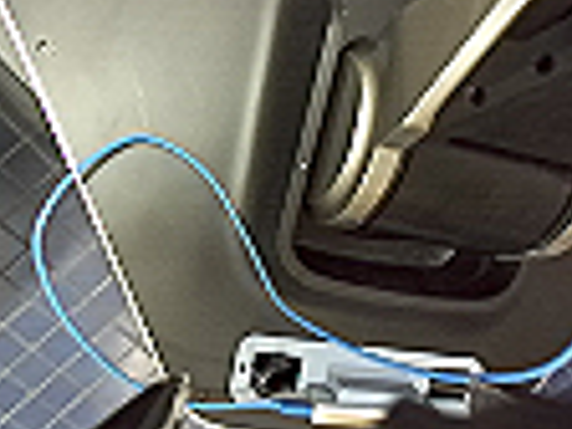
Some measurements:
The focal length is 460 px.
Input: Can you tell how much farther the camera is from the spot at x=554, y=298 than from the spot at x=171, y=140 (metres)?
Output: Roughly 0.120 meters farther from the camera.
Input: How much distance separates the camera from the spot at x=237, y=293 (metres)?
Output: Around 0.348 meters.
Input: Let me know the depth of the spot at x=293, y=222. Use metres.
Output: Looks like 0.323 meters.
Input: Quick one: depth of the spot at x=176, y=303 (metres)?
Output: The depth is 0.334 meters.
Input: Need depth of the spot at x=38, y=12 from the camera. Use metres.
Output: Approximately 0.288 meters.
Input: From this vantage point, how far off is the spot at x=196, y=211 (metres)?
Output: 0.332 meters.
